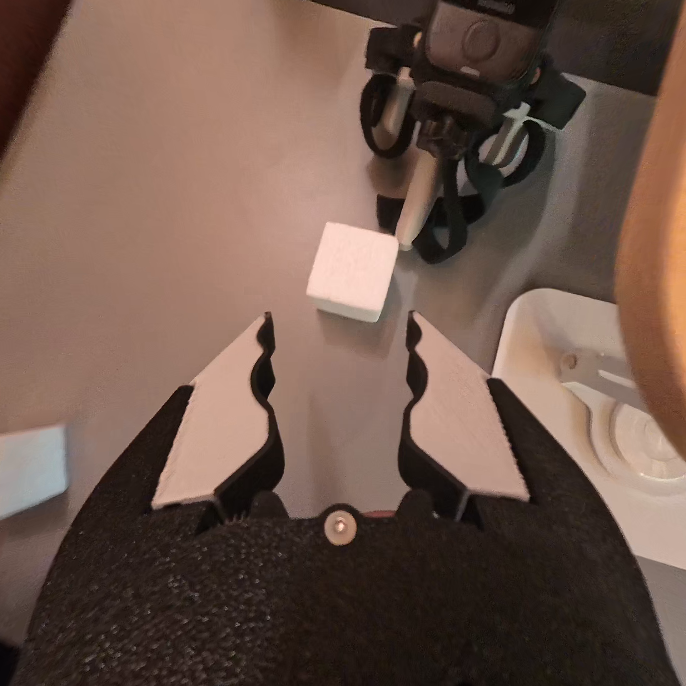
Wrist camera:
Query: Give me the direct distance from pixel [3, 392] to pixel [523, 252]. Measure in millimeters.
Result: 431 mm
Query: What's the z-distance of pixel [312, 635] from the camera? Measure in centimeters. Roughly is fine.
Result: 4 cm
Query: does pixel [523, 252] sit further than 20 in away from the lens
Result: no
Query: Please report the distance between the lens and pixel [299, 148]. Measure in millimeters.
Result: 239 mm
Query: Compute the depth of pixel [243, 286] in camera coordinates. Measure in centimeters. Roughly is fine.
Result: 23 cm
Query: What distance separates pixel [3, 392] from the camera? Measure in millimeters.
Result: 234 mm
